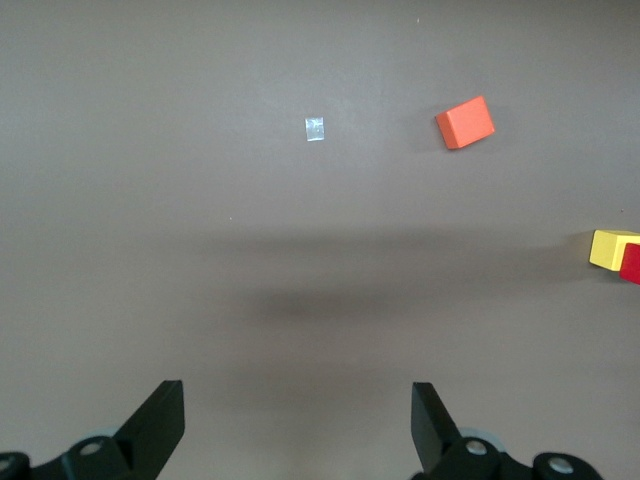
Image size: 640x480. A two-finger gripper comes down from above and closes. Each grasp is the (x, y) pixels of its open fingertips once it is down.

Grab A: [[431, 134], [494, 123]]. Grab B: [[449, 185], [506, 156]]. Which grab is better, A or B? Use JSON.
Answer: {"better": "A", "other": "misses"}

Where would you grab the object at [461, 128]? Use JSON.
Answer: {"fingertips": [[452, 157], [475, 92]]}

